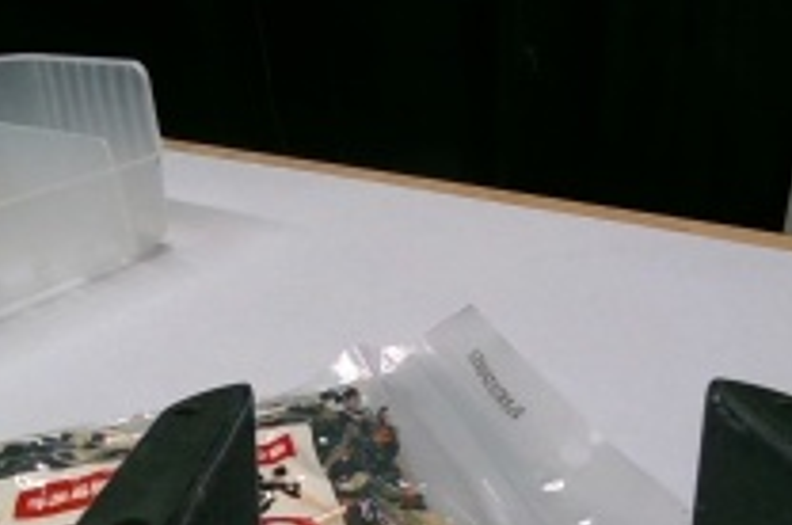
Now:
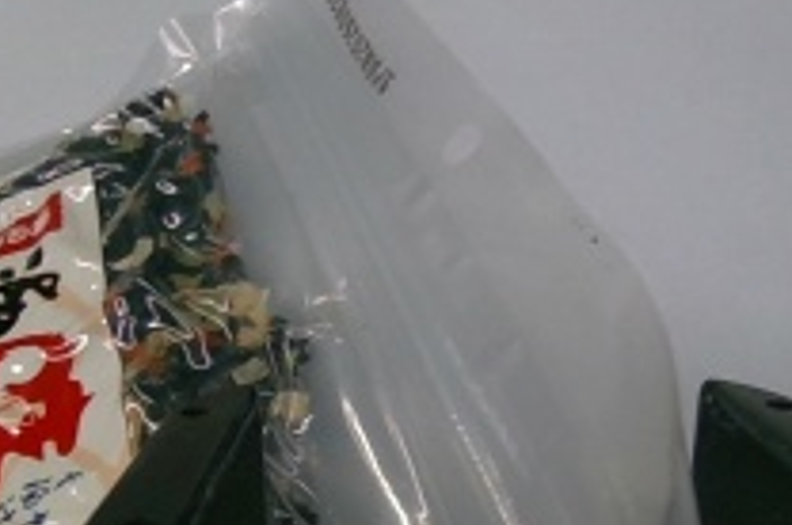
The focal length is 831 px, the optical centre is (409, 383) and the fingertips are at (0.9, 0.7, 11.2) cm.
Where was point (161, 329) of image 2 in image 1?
out of view
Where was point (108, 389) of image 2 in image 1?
out of view
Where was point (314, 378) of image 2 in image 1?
out of view
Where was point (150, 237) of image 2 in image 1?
[364, 473]
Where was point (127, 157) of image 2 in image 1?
[328, 423]
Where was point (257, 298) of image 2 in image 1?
[443, 522]
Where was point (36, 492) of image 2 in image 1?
out of view
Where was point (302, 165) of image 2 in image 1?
[453, 453]
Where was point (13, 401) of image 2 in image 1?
out of view
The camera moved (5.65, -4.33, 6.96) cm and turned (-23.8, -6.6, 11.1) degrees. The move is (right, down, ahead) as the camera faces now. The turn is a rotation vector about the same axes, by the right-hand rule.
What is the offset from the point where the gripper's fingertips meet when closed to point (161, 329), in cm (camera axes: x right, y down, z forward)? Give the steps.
Same point in image 1: out of view, so can't triangulate
Depth by eye ≈ 13.8 cm
Right of the camera = (x − centre x) × depth / focal length = (161 − 409) × 13.8 / 831 = -4.1 cm
Down from the camera = (y − centre y) × depth / focal length = (329 − 383) × 13.8 / 831 = -0.9 cm
Offset = (right, down, depth) − fingertips = (-4.1, -0.9, 13.8) − (0.9, 0.7, 11.2) = (-5.0, -1.6, 2.6) cm
Between the fingers? no
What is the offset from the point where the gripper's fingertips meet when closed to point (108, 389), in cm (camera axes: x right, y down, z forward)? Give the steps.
Same point in image 1: out of view, so can't triangulate
Depth by eye ≈ 13.3 cm
Right of the camera = (x − centre x) × depth / focal length = (108 − 409) × 13.3 / 831 = -4.8 cm
Down from the camera = (y − centre y) × depth / focal length = (389 − 383) × 13.3 / 831 = 0.1 cm
Offset = (right, down, depth) − fingertips = (-4.8, 0.1, 13.3) − (0.9, 0.7, 11.2) = (-5.7, -0.6, 2.1) cm
Between the fingers? no
